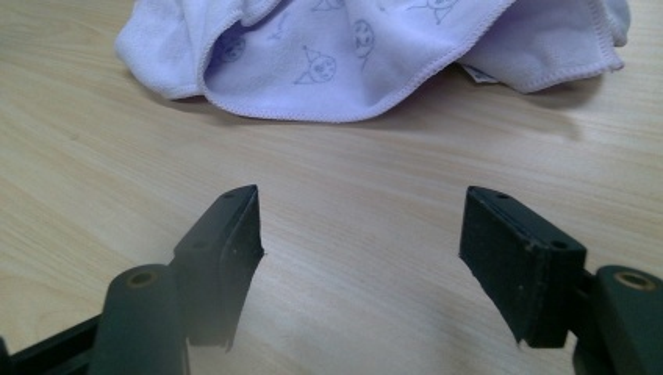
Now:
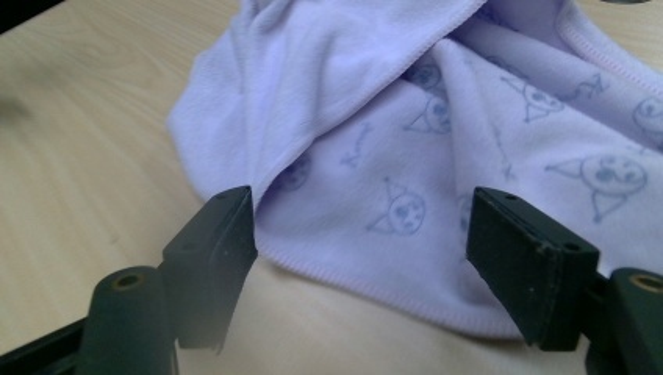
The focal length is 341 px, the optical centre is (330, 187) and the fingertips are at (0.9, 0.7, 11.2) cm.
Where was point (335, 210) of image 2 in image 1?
[268, 71]
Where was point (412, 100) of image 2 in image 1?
out of view
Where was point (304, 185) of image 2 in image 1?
[241, 56]
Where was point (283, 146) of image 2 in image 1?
[221, 18]
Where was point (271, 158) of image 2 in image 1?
[211, 28]
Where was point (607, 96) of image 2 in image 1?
out of view
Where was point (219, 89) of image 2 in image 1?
[161, 21]
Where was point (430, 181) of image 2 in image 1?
[337, 45]
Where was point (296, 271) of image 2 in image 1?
[243, 114]
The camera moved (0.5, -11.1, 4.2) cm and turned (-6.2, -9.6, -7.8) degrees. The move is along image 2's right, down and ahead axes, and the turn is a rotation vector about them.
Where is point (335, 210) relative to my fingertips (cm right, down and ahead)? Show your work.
Same point in image 1: (268, 71)
Lens distortion: small
Without the rotation = (268, 71) rotated by (6.2, 9.6, 7.8) degrees = (344, 26)
Disparity in y = 26 - 210 = -184 px
Pixels from centre = 26 - 187 = -161 px
Depth = (focal length × move down - pixels from centre × move ahead) / disparity = (341 × (-11.1) - (-161) × 4.2) / (-184) = (-3785.1 - (-676.2)) / (-184) = -3108.9 / (-184) = 16.9 cm
Right of the camera = (x - centre x) × depth / focal length = (335 - 330) × 16.9 / 341 = 0.2 cm
Down from the camera = (y - centre y) × depth / focal length = (210 - 187) × 16.9 / 341 = 1.1 cm
From the fingertips = (right, down, depth) - fingertips = (0.2, 1.1, 16.9) - (0.9, 0.7, 11.2) = (-0.7, 0.4, 5.7) cm
Between the fingers? no
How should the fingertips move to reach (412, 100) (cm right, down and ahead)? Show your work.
Same point in image 1: out of view, so can't triangulate
Depth by eye ≈ 16.3 cm
Right of the camera = (x - centre x) × depth / focal length = (412 - 330) × 16.3 / 341 = 3.9 cm
Down from the camera = (y - centre y) × depth / focal length = (100 - 187) × 16.3 / 341 = -4.2 cm
From the fingertips = (right, down, depth) - fingertips = (3.9, -4.2, 16.3) - (0.9, 0.7, 11.2) = (3.0, -4.9, 5.1) cm
Between the fingers? no
